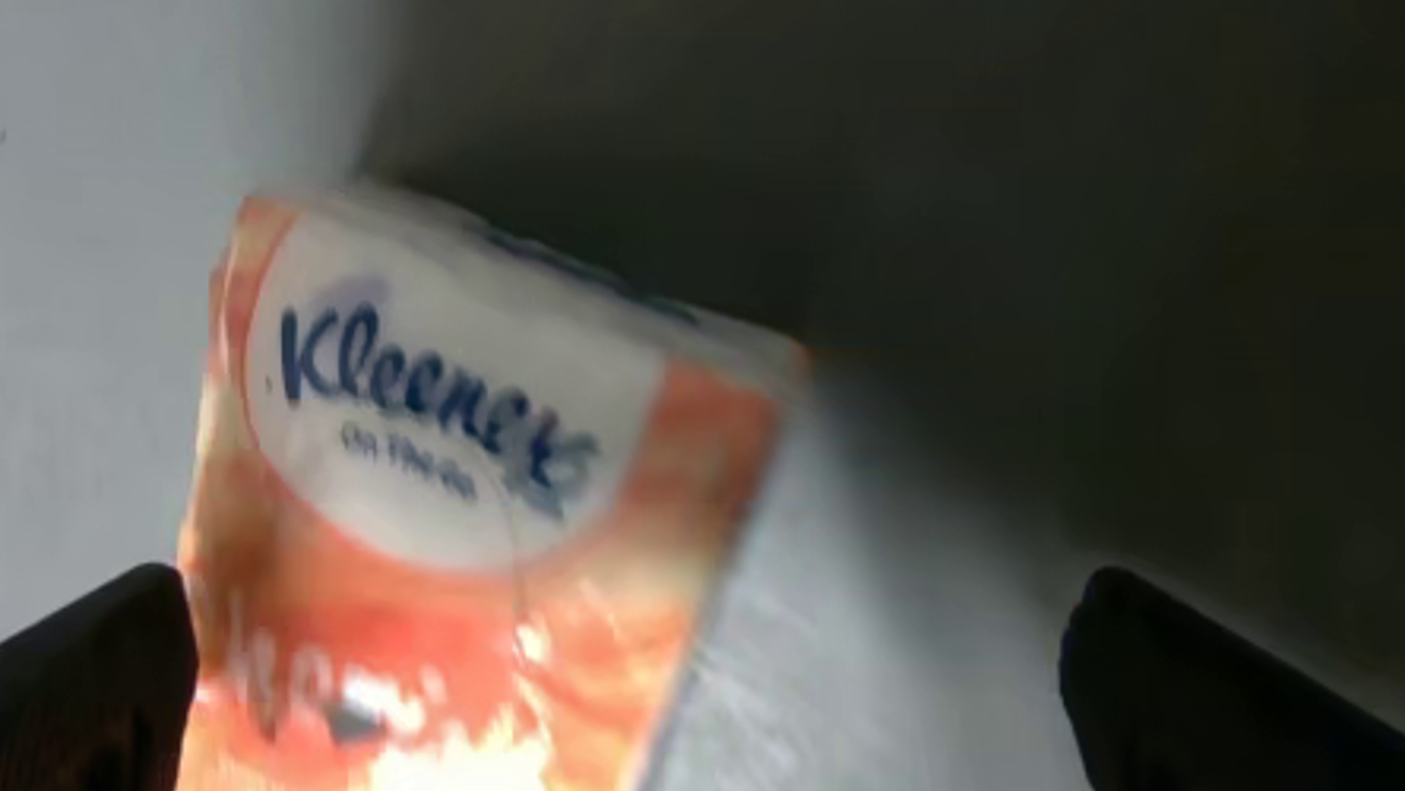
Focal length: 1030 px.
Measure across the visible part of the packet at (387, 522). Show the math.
True size ≈ 4.7 cm
Edge pixels: (192, 498), (720, 563)
Size in pixels = sqrt((720 - 192)^2 + (563 - 498)^2) = 532 px
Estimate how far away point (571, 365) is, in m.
0.081
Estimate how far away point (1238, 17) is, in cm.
9.4
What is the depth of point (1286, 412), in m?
0.097
